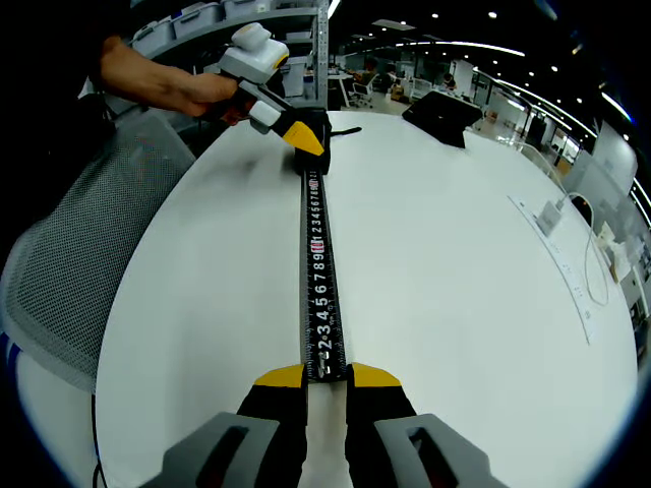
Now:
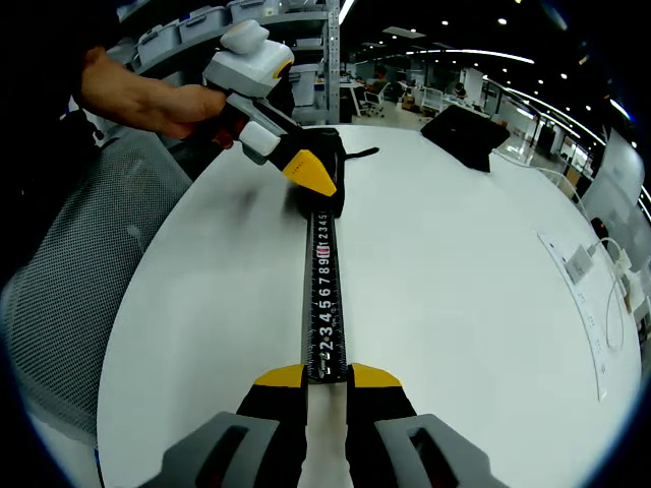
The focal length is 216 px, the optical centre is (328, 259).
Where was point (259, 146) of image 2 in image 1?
[265, 119]
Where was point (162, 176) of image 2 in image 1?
[169, 153]
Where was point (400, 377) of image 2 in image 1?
[380, 280]
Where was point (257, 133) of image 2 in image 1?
[264, 109]
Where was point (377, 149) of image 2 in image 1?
[360, 129]
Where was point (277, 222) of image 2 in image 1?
[275, 181]
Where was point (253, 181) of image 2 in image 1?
[254, 152]
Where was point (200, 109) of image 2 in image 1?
[216, 92]
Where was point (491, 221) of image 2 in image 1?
[461, 182]
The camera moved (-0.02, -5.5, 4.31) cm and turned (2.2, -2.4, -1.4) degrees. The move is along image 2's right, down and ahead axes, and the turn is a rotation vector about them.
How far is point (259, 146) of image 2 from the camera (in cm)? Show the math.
In image 1: (265, 119)
Lens distortion: too large to triangulate
Depth ≈ 16.1 cm
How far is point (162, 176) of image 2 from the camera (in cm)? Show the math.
In image 1: (169, 153)
Lens distortion: too large to triangulate
Depth ≈ 26.7 cm
